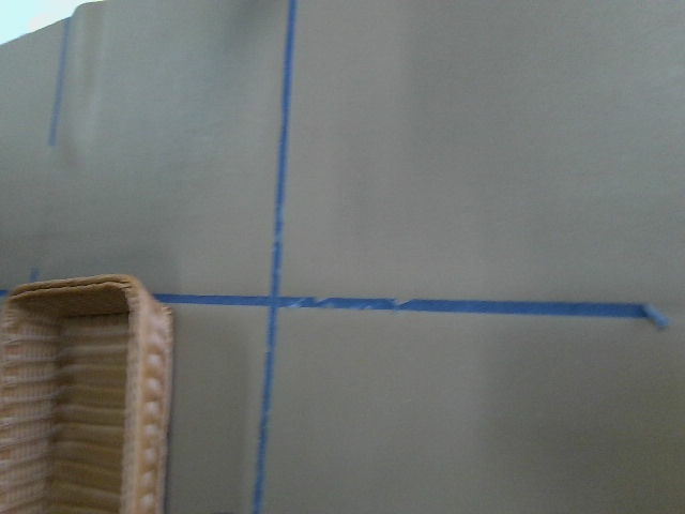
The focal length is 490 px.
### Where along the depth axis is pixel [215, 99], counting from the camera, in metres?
about 0.554 metres

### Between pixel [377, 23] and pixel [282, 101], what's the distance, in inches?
about 4.7 inches

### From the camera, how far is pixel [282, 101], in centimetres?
about 50.9 centimetres

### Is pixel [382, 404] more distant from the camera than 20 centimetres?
yes

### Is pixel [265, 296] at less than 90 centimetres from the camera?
yes

